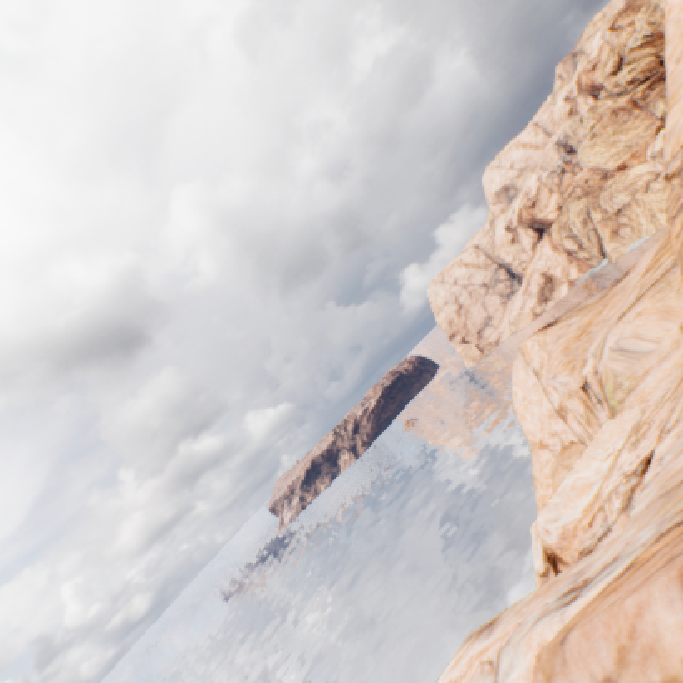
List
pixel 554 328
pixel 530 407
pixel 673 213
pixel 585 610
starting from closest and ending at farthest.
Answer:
pixel 585 610, pixel 673 213, pixel 554 328, pixel 530 407

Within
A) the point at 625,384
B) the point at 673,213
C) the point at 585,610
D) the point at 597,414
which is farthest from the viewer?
the point at 597,414

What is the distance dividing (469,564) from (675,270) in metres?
53.0

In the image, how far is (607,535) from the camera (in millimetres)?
15074

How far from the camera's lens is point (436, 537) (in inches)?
3068

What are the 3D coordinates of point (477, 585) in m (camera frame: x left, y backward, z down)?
(-14.81, -57.17, 27.09)

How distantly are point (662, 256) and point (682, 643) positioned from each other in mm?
21736

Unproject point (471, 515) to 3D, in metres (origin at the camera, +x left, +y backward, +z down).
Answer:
(-18.02, -74.33, 24.99)

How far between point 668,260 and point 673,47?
9016mm

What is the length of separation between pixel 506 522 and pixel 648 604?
6618cm

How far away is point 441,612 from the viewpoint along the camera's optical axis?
2303 inches

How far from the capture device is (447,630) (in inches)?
2133

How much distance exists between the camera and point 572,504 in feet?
57.2

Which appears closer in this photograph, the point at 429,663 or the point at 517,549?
the point at 429,663

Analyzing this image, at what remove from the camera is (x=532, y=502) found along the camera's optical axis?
208 ft

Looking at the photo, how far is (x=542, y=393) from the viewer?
3347 cm

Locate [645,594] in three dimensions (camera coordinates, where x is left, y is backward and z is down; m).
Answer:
(-2.24, -3.97, 1.90)

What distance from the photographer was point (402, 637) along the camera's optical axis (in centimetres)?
6052

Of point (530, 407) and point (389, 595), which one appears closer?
point (530, 407)

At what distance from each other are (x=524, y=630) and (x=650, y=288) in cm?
1476

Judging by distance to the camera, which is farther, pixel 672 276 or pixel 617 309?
pixel 617 309

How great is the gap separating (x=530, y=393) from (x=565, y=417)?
3884 millimetres

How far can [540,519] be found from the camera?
1825 centimetres
